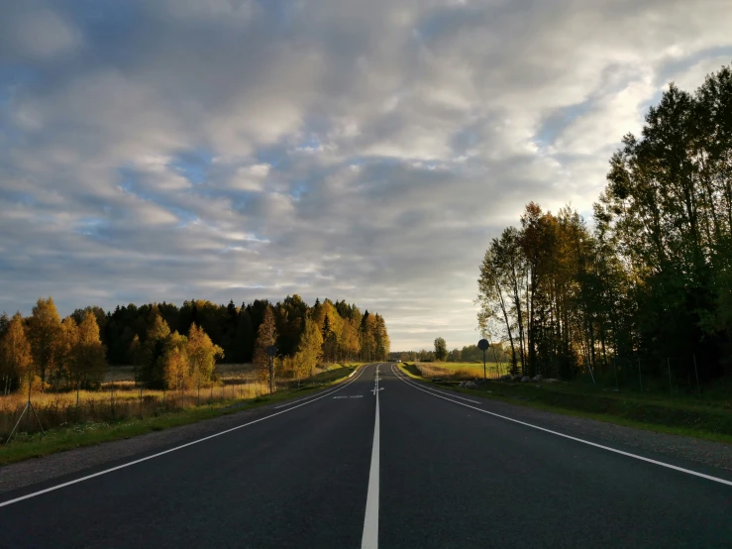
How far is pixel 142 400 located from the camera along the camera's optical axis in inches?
1153

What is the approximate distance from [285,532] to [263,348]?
66975 mm

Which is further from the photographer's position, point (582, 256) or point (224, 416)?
point (582, 256)

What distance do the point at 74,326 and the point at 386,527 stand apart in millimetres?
87105

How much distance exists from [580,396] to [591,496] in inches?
805

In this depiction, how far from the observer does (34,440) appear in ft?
49.4

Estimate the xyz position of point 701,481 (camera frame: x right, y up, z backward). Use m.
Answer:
(4.78, -2.94, -6.48)

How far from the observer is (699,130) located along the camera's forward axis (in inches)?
927

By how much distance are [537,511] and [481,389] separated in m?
34.1

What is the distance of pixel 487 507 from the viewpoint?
5211 mm

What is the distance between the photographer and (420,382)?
55.3m

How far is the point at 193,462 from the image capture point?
29.0 ft

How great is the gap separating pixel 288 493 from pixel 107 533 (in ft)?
7.17

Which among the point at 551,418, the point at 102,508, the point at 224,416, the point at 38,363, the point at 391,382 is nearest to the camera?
the point at 102,508

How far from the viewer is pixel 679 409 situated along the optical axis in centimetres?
1683

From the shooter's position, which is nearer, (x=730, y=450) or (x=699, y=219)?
(x=730, y=450)

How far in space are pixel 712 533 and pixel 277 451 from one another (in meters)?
7.65

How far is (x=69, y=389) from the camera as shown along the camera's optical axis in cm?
7144

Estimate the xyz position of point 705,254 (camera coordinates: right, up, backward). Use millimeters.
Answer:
(18035, 1078, -24172)

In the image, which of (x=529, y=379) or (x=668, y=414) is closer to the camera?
(x=668, y=414)

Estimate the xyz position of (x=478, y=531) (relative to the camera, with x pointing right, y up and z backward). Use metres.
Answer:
(1.09, -2.48, -4.40)

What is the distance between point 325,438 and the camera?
11625mm

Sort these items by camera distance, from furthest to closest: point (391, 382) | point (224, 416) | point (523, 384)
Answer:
point (391, 382), point (523, 384), point (224, 416)
